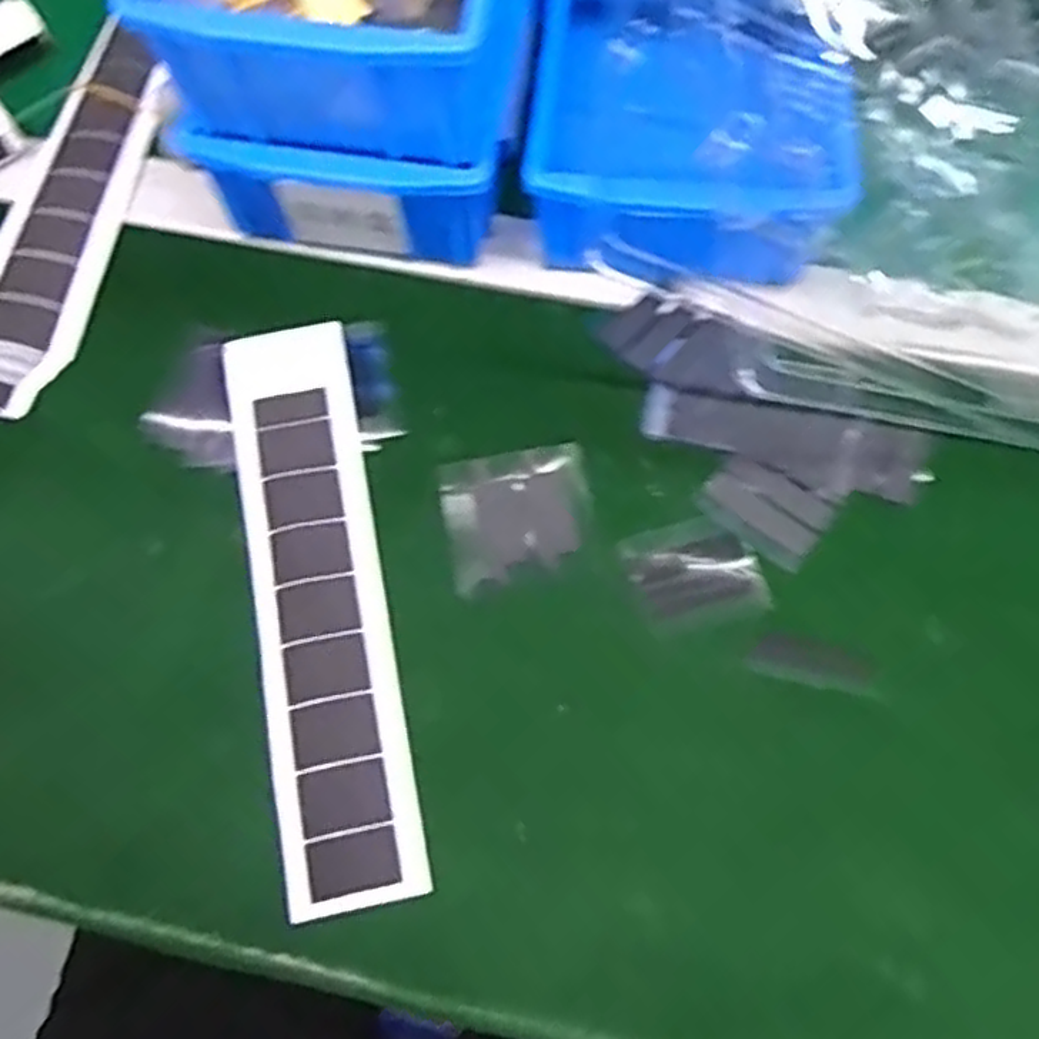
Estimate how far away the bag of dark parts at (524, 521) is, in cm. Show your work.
Endpoints: (445, 533), (592, 506)
Physical span ≈ 6.2 cm
Apparent span = √((592 - 445)² + (533 - 506)²) = 149 px
Focal length ≈ 910 px
Depth = focal length · physical span / apparent span = 910 · 6.2 / 149 = 37.9 cm
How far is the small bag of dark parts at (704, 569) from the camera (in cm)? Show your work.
Endpoints: (631, 593), (757, 557)
Physical span ≈ 5.4 cm
Apparent span = √((757 - 631)² + (593 - 557)²) = 131 px
Depth = focal length · physical span / apparent span = 910 · 5.4 / 131 = 37.5 cm
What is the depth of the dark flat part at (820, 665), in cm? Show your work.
Endpoints: (746, 655), (878, 686)
Physical span ≈ 5.4 cm
Apparent span = √((878 - 746)² + (686 - 655)²) = 136 px
Depth = focal length · physical span / apparent span = 910 · 5.4 / 136 = 36.1 cm
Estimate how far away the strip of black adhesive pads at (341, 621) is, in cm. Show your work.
Endpoints: (276, 329), (363, 908)
Physical span ≈ 23.9 cm
Apparent span = √((363 - 276)² + (908 - 329)²) = 585 px
Depth = focal length · physical span / apparent span = 910 · 23.9 / 585 = 37.2 cm
